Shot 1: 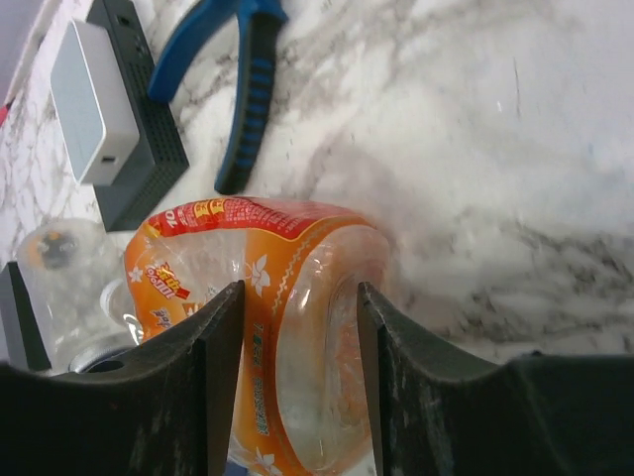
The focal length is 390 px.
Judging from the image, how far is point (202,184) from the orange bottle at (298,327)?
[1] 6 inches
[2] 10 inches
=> [1]
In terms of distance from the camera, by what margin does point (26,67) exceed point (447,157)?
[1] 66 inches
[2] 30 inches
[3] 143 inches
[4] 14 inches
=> [4]
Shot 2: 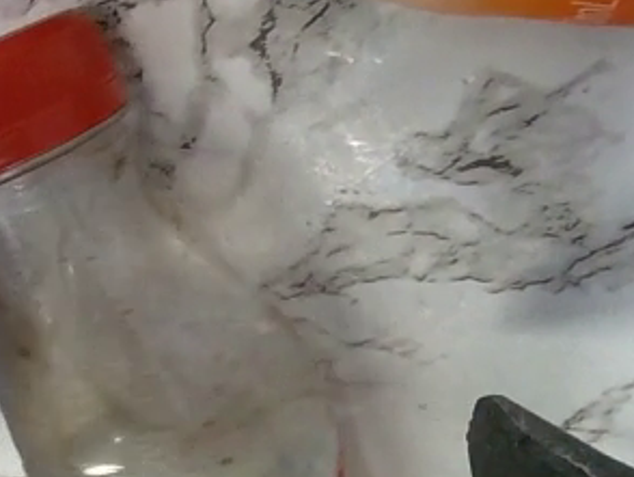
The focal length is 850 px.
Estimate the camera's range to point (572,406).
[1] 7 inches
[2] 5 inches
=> [1]
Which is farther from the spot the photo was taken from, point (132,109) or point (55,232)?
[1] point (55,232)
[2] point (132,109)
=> [2]
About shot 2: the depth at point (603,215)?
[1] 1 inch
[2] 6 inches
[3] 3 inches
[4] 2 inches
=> [2]
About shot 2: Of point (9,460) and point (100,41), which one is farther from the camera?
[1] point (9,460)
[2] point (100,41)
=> [1]
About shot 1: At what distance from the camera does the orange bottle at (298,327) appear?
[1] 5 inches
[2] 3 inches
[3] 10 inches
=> [1]
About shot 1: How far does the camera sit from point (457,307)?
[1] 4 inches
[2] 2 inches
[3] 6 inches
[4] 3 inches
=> [3]
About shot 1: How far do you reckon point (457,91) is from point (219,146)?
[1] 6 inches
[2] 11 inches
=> [1]
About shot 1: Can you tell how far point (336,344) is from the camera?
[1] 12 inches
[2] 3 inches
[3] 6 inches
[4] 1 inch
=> [3]
